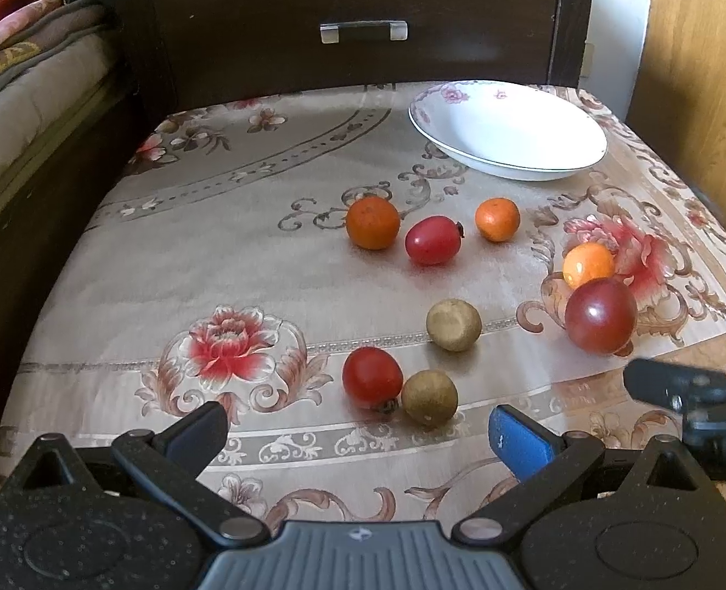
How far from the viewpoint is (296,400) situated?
0.196 meters

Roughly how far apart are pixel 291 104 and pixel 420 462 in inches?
15.02

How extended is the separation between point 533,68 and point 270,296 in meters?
0.413

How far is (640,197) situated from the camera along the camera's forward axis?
0.967 feet

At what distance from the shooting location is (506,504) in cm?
6.5

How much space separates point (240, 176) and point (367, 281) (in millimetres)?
167

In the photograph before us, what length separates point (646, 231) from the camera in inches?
10.47

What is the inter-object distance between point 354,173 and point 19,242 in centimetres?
28.0

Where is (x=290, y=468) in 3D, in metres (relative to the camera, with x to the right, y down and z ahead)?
(-0.033, 0.079, 0.172)

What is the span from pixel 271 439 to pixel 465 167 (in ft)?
0.869

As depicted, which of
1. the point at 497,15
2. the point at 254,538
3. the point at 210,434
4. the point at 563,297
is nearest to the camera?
the point at 254,538

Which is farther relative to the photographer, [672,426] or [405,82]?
[405,82]

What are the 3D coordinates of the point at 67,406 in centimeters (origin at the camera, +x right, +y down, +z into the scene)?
(-17.1, 6.3, 18.5)

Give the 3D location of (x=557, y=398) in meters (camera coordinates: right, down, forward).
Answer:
(0.100, 0.053, 0.188)

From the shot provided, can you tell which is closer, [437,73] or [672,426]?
[672,426]

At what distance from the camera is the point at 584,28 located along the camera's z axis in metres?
0.361

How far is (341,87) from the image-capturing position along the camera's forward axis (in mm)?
416

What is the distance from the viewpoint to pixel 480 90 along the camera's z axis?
1.252 feet

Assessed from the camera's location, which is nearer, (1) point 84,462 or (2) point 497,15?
(1) point 84,462

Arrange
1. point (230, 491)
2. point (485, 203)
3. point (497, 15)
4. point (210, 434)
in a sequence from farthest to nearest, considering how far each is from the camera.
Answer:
point (497, 15)
point (485, 203)
point (230, 491)
point (210, 434)

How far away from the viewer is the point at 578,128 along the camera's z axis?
33.2 centimetres

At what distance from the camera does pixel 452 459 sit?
173 mm

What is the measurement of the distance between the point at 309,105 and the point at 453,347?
1.064ft
